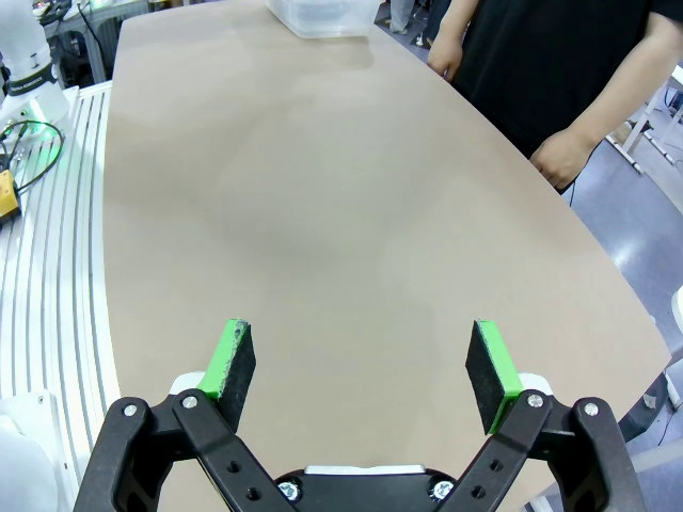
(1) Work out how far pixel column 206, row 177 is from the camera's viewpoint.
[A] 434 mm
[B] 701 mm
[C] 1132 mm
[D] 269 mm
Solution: A
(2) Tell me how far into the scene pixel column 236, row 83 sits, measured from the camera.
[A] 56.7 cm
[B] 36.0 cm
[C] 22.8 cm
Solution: A
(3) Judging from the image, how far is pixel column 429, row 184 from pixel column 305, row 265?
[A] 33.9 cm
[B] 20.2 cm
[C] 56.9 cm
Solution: B
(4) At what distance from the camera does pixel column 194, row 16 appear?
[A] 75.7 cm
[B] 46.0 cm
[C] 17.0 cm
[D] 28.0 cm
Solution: A
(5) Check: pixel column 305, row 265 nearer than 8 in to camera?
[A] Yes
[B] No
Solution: B
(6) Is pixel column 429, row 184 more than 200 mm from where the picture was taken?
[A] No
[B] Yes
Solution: B
